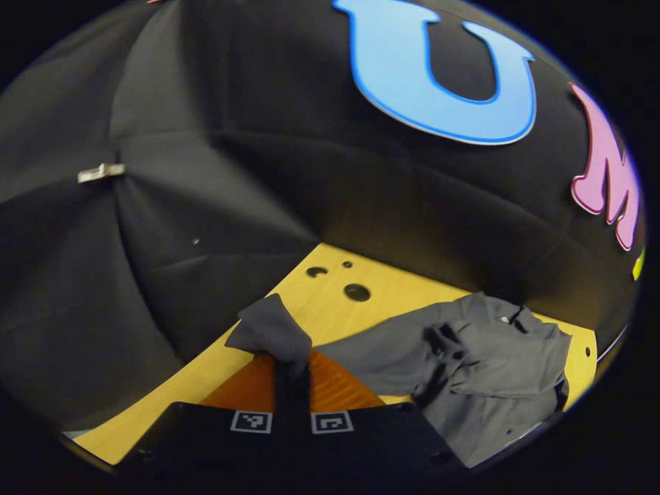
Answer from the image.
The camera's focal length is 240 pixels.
Where along the depth axis is the spot at (x=448, y=375), counting from the camera in centimetres? Use a full sentence. Answer: The distance from the camera to the spot at (x=448, y=375) is 25.8 centimetres.
I need to know which is nearer the camera, the spot at (x=162, y=110) or the spot at (x=200, y=332). Use a full sentence. Answer: Depth-wise, of the spot at (x=162, y=110) and the spot at (x=200, y=332), the nearer is the spot at (x=162, y=110).
i need the depth for the spot at (x=369, y=301)
[centimetres] Use a full sentence. Answer: The depth of the spot at (x=369, y=301) is 42.7 centimetres.
Distance of the spot at (x=304, y=299) from the lens in centimetres? Use a full sentence. Answer: The spot at (x=304, y=299) sits 40.9 centimetres from the camera.
how far is it the spot at (x=169, y=144) to the spot at (x=200, y=332)
[centimetres] Use a full sentence. Answer: The vector from the spot at (x=169, y=144) to the spot at (x=200, y=332) has a length of 54.4 centimetres.
What is the distance between the camera and the spot at (x=169, y=144) in centimetres? Use a full sentence. Answer: The spot at (x=169, y=144) has a depth from the camera of 35.7 centimetres.
Estimate the camera's range to the spot at (x=293, y=290). [centimetres] Use a full sentence. Answer: The camera sees the spot at (x=293, y=290) at a depth of 42.7 centimetres.
How far apart, point to point, are the spot at (x=162, y=110) and the spot at (x=369, y=301) in centimetres? Use a full sentence. Answer: The straight-line distance between the spot at (x=162, y=110) and the spot at (x=369, y=301) is 61.8 centimetres.
